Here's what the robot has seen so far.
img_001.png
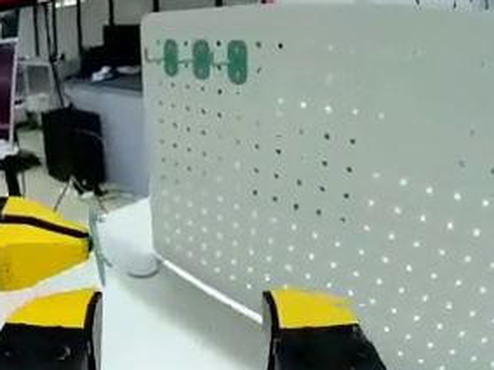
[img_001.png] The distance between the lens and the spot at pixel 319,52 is 0.301 m.
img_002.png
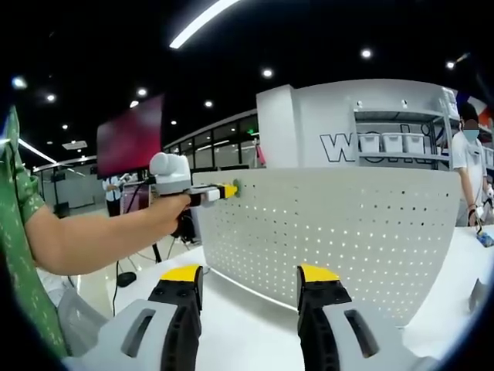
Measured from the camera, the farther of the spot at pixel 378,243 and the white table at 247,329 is the white table at 247,329.
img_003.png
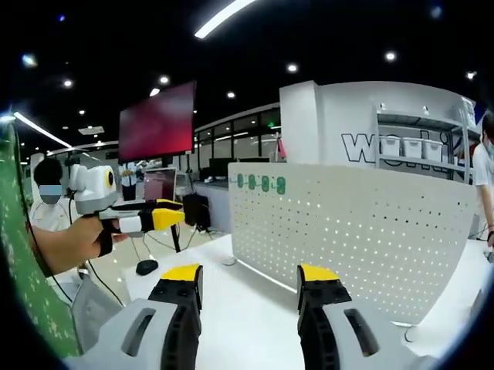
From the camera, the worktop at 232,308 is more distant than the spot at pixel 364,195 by 0.095 m.
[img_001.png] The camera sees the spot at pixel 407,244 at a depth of 0.306 m.
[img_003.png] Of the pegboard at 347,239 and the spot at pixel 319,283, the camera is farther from the pegboard at 347,239.
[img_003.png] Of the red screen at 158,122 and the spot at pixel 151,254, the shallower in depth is the red screen at 158,122.
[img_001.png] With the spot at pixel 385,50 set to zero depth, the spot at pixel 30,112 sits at 3.826 m.
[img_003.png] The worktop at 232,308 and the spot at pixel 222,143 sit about 4.937 m from each other.
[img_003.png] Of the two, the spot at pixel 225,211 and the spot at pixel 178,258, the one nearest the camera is the spot at pixel 178,258.
